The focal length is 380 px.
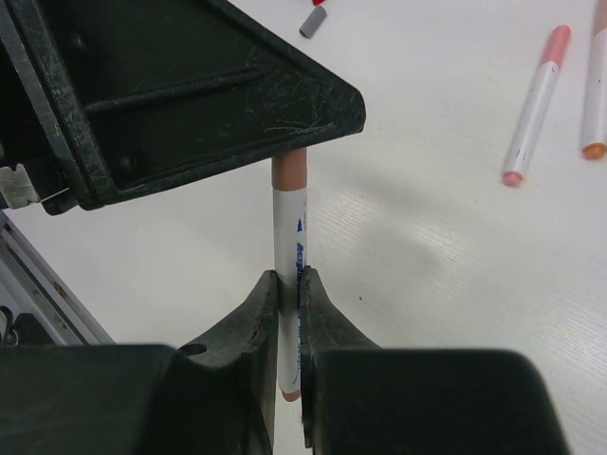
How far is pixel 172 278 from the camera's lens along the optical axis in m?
0.367

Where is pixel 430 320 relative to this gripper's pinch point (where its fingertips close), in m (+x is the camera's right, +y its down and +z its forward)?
(0.093, 0.045, 0.115)

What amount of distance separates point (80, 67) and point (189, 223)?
0.291 metres

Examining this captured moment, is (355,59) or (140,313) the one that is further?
(140,313)

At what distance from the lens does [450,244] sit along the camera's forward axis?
0.270m

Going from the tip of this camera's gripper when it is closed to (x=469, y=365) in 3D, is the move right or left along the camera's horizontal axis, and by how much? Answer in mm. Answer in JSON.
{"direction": "right", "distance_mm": 20}

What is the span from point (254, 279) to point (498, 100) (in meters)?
0.240

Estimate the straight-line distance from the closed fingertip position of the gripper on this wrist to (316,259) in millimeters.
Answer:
161

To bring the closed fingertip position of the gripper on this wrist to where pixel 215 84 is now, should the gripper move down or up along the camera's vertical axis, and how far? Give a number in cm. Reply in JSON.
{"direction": "up", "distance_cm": 5.9}

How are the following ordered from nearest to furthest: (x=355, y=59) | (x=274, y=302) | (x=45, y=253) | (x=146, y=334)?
(x=274, y=302)
(x=355, y=59)
(x=146, y=334)
(x=45, y=253)

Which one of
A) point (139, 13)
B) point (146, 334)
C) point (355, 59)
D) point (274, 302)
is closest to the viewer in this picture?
point (139, 13)

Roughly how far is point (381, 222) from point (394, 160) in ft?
0.169

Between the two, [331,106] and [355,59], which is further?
[355,59]

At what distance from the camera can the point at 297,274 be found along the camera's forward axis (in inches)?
5.56

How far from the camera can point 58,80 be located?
86 millimetres

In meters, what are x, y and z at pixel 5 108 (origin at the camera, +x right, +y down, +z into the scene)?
(-0.079, -0.032, 0.098)

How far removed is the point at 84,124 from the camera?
0.293 ft

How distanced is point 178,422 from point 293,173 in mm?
92

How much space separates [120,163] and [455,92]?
272 mm

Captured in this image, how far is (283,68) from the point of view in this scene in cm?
10.9

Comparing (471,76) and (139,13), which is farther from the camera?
(471,76)

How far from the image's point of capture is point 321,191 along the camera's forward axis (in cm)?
32.2

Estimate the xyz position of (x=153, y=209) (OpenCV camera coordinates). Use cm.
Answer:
(-16.2, -2.3, 39.9)

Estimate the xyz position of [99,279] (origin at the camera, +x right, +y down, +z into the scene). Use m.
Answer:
(-0.226, 0.054, 0.407)

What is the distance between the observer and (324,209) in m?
0.317

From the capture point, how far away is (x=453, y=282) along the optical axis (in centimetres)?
26.3

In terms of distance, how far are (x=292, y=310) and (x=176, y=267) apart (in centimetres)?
25.2
